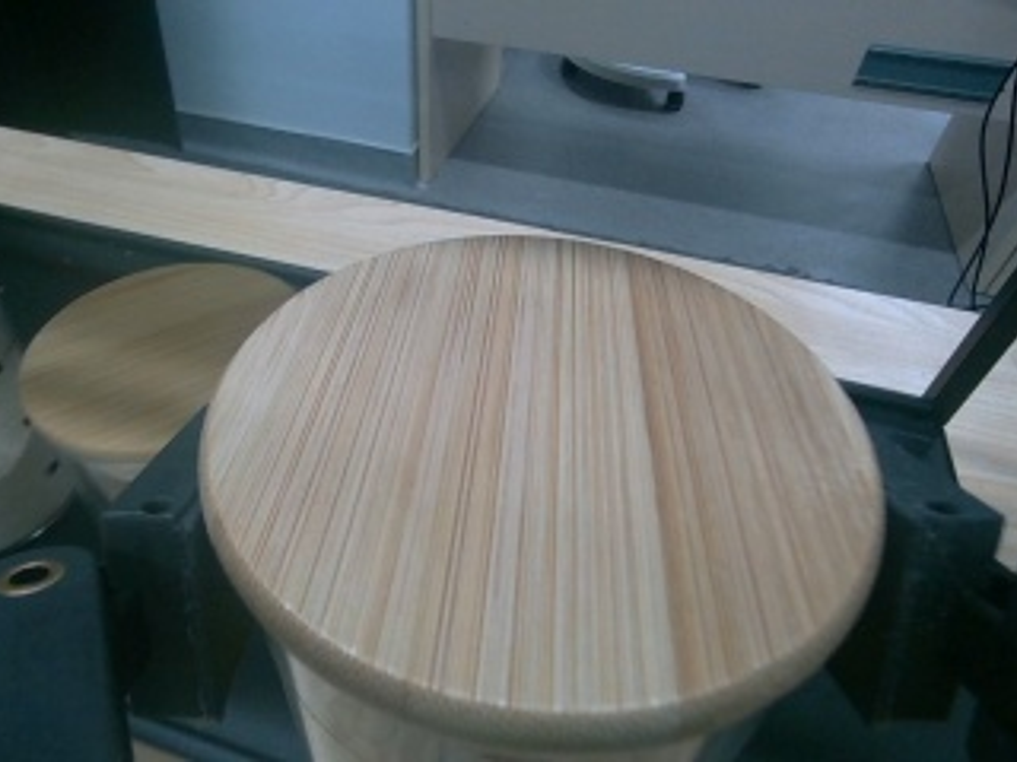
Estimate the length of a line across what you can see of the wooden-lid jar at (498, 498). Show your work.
Actual size: about 6.5 cm
Edge pixels: (201, 498), (881, 498)
Apparent size = 881 - 201 = 680 px
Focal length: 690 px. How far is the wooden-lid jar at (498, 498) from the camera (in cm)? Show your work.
Distance from the camera = focal length * actual size / apparent size = 690 * 6.5 / 680 = 6.6 cm
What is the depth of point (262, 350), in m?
0.08
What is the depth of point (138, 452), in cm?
13.1
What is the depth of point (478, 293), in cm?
9.0
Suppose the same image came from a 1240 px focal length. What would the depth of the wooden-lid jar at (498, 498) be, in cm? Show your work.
Distance from the camera = focal length * actual size / apparent size = 1240 * 6.5 / 680 = 11.9 cm
